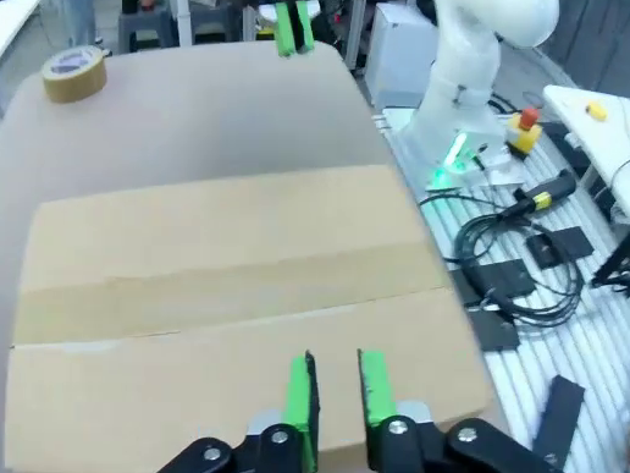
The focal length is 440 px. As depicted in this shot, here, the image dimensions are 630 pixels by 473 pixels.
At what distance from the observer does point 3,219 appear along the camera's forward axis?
46.7 cm

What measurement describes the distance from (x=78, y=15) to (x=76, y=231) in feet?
7.567

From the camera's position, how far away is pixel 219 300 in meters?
0.323

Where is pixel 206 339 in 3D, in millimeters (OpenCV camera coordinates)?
(-76, 73, 302)

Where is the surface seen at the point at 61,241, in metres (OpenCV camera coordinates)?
(-0.217, 0.003, 0.337)

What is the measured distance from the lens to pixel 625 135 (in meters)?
0.897

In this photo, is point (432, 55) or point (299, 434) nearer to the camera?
point (299, 434)

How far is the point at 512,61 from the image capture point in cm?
279.6

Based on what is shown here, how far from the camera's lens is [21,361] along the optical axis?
26.6 cm

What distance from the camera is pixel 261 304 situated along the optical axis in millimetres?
325

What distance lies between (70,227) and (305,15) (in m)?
0.263

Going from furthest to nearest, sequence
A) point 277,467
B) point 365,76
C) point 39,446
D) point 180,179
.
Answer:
point 365,76, point 180,179, point 39,446, point 277,467

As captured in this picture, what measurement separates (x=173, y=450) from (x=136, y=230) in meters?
0.187

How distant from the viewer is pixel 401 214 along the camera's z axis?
0.393 meters

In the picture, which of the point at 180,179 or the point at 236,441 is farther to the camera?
the point at 180,179

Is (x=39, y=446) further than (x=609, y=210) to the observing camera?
No

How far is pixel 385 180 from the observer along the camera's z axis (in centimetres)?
41.8

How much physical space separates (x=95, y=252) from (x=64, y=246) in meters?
0.033

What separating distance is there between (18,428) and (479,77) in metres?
0.751

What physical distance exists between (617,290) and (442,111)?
18.02 inches

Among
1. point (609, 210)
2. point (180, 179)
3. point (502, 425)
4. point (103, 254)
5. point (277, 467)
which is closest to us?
point (277, 467)

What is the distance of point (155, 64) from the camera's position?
702 millimetres

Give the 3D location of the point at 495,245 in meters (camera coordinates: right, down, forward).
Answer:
(0.306, 0.013, 0.710)
